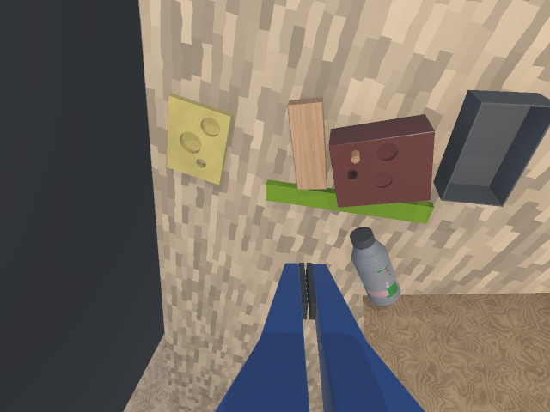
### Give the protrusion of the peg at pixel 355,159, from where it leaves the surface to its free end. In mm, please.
12

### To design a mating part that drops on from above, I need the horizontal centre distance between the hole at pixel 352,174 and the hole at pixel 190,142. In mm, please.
200

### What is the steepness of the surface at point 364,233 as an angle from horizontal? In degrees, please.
90

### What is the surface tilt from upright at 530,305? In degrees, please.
0

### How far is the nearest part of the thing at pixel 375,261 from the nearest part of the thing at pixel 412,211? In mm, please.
18

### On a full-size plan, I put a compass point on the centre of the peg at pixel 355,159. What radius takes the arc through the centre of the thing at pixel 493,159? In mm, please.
129

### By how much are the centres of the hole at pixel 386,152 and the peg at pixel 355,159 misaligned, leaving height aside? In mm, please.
30

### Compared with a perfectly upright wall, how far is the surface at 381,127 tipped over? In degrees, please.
0

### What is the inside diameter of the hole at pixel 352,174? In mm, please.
12

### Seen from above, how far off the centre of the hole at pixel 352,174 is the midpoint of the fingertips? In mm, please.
70

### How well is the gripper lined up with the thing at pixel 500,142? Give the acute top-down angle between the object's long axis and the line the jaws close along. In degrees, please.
89

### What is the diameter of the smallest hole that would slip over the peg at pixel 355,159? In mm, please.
8

